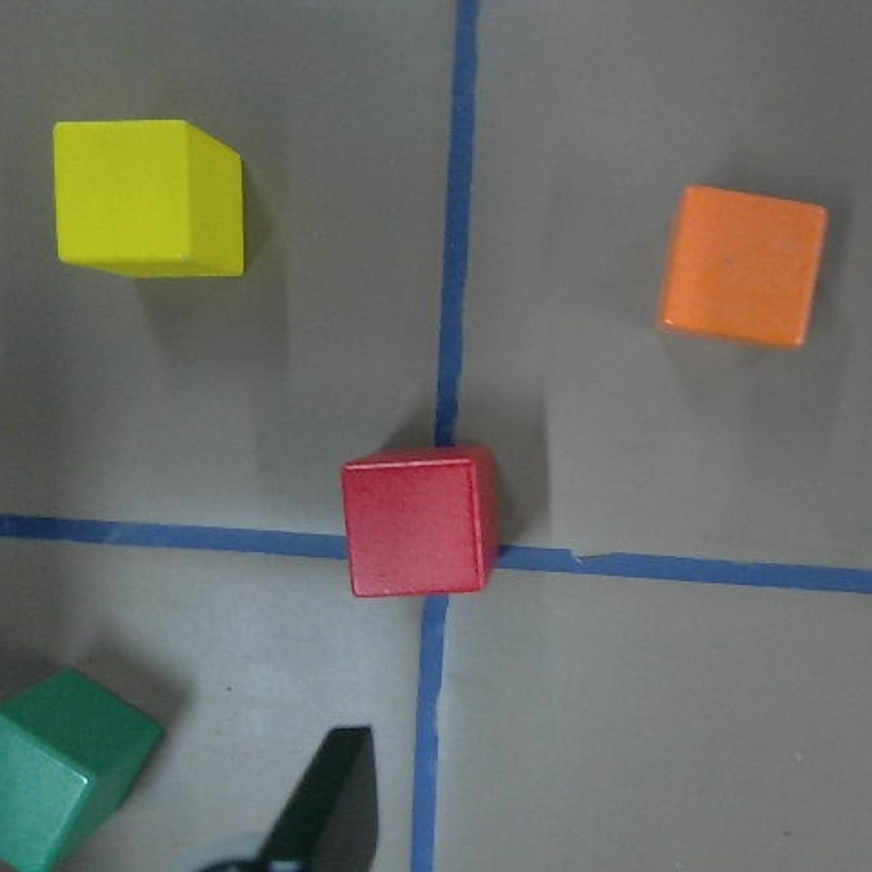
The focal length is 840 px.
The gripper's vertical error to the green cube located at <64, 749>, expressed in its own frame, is 77 mm down.
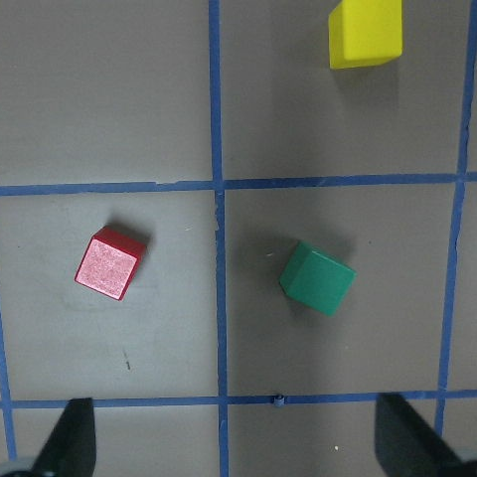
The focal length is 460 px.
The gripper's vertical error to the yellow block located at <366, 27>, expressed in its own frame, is 210 mm up.
